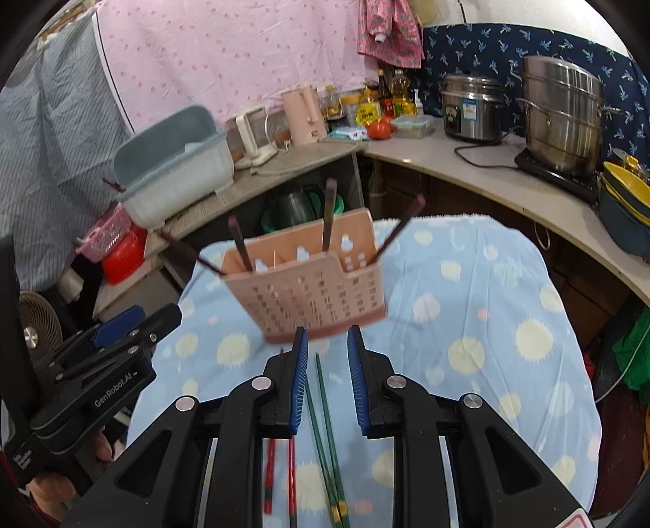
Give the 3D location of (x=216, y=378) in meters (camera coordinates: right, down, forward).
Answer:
(-0.169, 0.162, 0.337)

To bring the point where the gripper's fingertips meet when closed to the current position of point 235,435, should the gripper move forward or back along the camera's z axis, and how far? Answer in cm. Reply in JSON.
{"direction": "back", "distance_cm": 7.4}

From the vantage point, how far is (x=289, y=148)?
93.9 centimetres

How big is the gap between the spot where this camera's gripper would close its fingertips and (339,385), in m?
0.20

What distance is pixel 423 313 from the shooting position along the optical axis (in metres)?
0.34

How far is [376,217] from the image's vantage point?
1113 mm

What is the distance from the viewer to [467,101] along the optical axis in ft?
1.99

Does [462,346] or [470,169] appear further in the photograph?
[470,169]

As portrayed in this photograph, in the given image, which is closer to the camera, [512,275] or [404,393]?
[404,393]

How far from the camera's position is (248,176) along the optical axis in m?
0.78

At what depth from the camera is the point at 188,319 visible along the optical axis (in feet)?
1.45

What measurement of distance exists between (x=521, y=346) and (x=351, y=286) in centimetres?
24.8

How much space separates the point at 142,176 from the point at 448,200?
1080mm

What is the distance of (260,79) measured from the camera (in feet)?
2.56

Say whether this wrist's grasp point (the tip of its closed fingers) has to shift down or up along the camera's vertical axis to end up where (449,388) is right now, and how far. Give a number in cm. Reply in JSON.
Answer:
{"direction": "down", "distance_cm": 10.2}

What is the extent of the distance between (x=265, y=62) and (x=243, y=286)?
1.01 metres

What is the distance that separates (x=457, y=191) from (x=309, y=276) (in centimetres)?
60.4

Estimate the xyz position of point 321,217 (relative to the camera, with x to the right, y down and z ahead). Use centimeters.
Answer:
(-2.1, -22.6, 100.5)

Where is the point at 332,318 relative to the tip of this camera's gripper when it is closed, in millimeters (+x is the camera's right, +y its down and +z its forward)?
(7, 24, 203)

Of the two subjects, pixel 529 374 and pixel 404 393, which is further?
pixel 529 374

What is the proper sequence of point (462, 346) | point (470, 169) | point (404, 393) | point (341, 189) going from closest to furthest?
point (404, 393) → point (462, 346) → point (470, 169) → point (341, 189)

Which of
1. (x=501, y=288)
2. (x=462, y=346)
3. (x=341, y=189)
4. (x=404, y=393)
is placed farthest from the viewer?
(x=341, y=189)

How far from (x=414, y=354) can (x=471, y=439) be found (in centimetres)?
26.7

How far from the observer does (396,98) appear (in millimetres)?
914

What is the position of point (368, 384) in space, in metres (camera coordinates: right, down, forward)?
(0.014, 0.038, 0.081)

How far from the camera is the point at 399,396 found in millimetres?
71

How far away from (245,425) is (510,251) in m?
0.46
